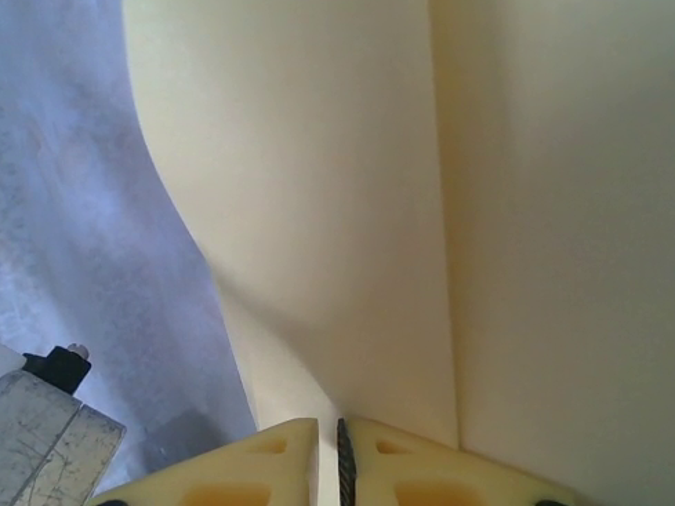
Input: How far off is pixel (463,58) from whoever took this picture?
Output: about 6.2 centimeters
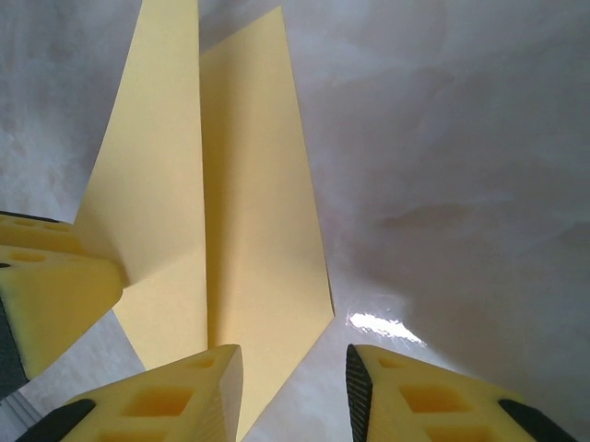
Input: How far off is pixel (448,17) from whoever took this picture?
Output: about 8.1 centimeters
